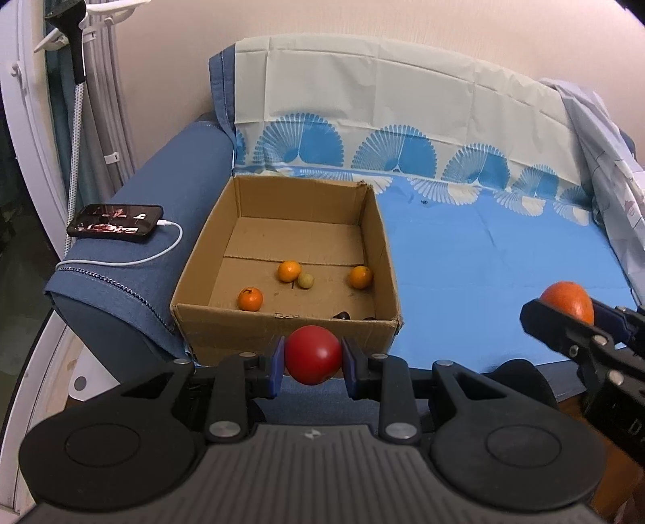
Q: depth of the spot at pixel (x=564, y=225)
A. 77.8 cm
B. 43.7 cm
A: A. 77.8 cm
Q: Tell me how far into the scene the spot at pixel (x=527, y=323) sits, measured from the camera.
A. 39.2 cm
B. 22.3 cm
C. 12.7 cm
D. 7.2 cm
A: C. 12.7 cm
Q: Estimate how far the spot at pixel (x=417, y=164) lies from the spot at pixel (x=78, y=239) in the physical scene.
A. 48.7 cm
B. 14.1 cm
C. 26.2 cm
D. 90.3 cm
A: D. 90.3 cm
Q: Range to the spot at pixel (x=417, y=164)?
A. 40.1 cm
B. 18.5 cm
C. 86.6 cm
D. 8.6 cm
A: C. 86.6 cm
Q: Compute the depth of the spot at pixel (x=78, y=239) in camera coordinates.
A. 75.1 cm
B. 17.0 cm
C. 35.7 cm
A: C. 35.7 cm
Q: Given 100 cm, is the spot at pixel (x=529, y=262) nearer the camera than that?
A. Yes
B. No
A: A. Yes
Q: Checking: how far is the spot at pixel (x=195, y=294) from my camera right now?
A. 21.2 cm
B. 10.9 cm
C. 41.3 cm
D. 80.3 cm
A: C. 41.3 cm
